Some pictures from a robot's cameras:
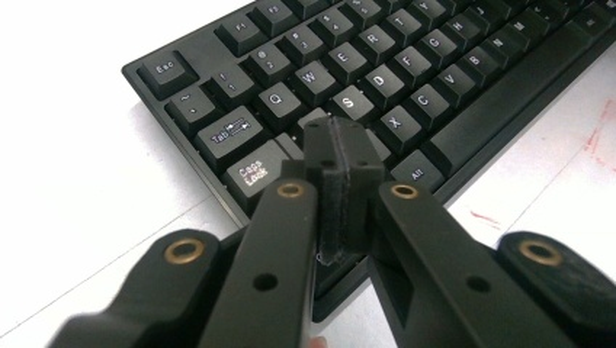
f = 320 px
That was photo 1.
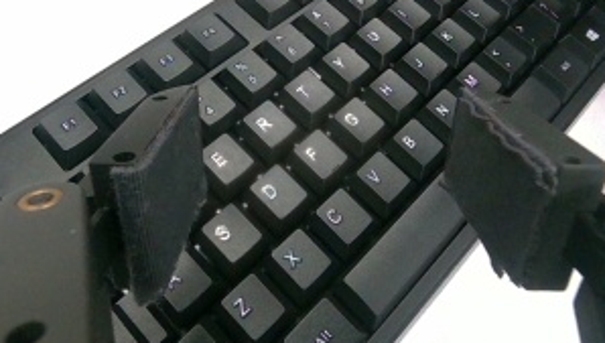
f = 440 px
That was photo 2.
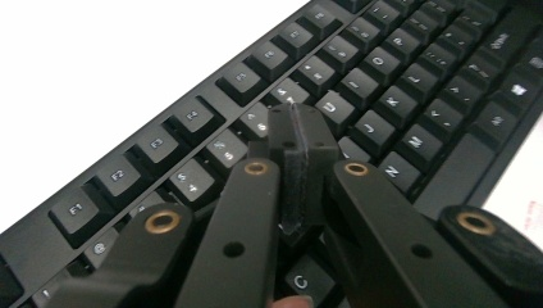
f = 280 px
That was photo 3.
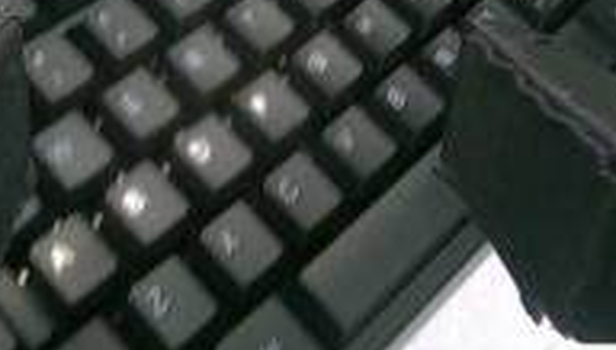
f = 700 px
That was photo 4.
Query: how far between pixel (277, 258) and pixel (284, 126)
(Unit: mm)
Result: Approximately 31 millimetres
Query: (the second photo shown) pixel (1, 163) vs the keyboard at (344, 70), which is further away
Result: The keyboard at (344, 70)
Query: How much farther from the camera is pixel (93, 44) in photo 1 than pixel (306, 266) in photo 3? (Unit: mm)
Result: 56 millimetres
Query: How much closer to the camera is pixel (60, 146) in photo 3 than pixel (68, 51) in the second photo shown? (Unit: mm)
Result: 35 millimetres
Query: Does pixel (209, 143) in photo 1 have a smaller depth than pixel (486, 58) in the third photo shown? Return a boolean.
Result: True
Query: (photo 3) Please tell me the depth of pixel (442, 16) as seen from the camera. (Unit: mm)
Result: Approximately 150 millimetres
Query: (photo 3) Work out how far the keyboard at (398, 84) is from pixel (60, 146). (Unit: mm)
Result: Approximately 168 millimetres
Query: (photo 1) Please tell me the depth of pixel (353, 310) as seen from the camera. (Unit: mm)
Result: Approximately 117 millimetres
